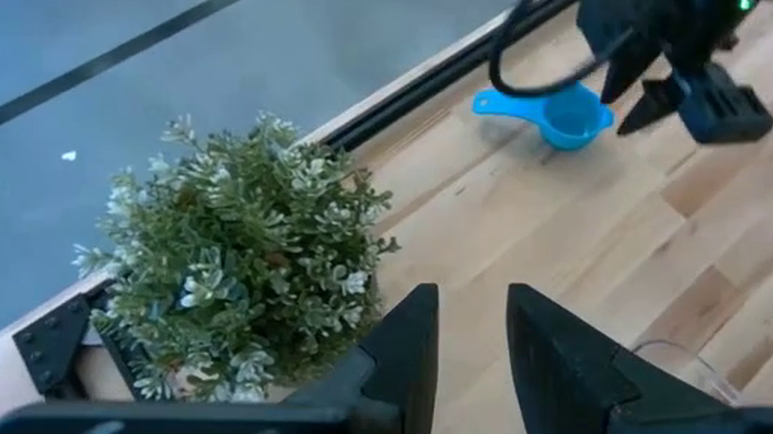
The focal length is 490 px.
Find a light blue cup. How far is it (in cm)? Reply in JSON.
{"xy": [570, 115], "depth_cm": 50.6}
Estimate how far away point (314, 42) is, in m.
1.677
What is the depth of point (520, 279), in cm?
45.5
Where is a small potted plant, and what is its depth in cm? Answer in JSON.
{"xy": [241, 258], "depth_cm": 24.1}
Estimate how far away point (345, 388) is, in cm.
6.1
